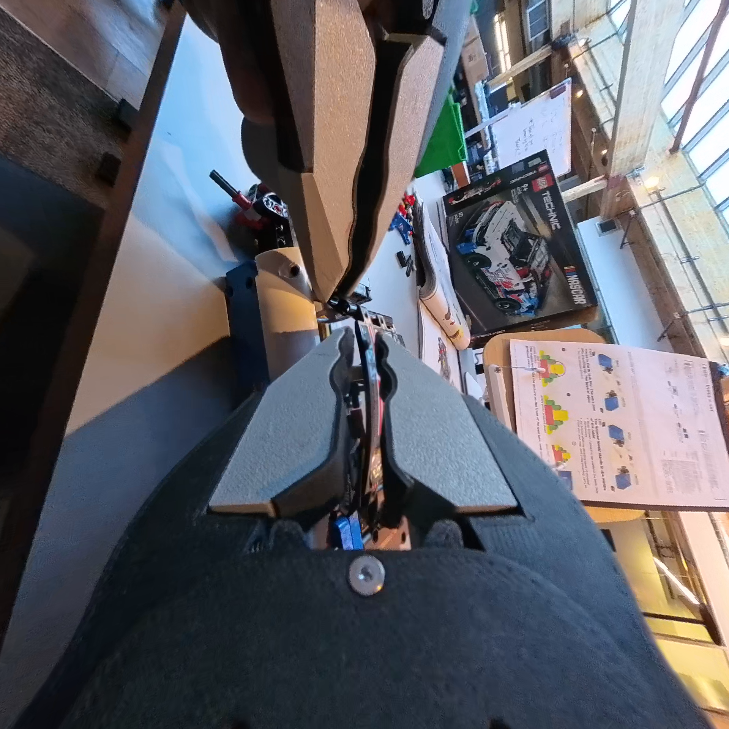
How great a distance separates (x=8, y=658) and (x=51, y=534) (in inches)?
1.20

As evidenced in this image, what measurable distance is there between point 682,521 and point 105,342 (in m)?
7.098

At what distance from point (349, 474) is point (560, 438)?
1.777 feet

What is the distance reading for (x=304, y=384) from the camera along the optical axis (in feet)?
0.326

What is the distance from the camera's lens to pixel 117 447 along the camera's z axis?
4.57 inches

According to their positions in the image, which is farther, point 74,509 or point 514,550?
point 74,509

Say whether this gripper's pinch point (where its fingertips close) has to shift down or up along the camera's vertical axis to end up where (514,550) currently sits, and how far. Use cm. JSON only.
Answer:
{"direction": "down", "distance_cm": 4.9}

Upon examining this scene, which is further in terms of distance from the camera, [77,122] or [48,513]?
[77,122]

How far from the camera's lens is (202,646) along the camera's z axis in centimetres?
4.2

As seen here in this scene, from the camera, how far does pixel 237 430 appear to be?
8.2 cm

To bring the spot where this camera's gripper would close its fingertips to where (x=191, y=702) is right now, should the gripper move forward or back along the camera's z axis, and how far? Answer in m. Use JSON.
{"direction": "back", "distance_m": 0.115}

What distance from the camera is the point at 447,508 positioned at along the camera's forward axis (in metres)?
0.064

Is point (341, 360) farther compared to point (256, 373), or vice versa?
point (256, 373)

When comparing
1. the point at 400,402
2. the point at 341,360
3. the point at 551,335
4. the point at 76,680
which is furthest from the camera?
the point at 551,335

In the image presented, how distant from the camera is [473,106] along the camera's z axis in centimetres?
278.0

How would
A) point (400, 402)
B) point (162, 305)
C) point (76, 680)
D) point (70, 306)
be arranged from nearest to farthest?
1. point (76, 680)
2. point (400, 402)
3. point (162, 305)
4. point (70, 306)

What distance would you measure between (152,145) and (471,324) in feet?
2.132

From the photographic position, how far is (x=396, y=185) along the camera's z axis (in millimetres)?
132

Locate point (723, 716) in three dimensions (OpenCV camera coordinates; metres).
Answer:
(5.218, 5.118, 4.450)

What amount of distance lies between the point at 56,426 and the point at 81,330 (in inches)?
1.53

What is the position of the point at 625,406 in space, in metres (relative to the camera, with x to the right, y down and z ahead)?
(0.474, 0.076, 0.557)

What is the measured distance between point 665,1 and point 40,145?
702.2cm

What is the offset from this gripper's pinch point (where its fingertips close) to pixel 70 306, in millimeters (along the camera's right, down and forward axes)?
(-202, -26, 58)

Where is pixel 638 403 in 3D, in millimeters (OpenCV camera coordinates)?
(504, 71, 561)

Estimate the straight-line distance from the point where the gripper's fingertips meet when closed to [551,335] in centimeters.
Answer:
57.3

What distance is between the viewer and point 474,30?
101.80 inches

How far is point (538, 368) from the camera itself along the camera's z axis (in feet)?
1.885
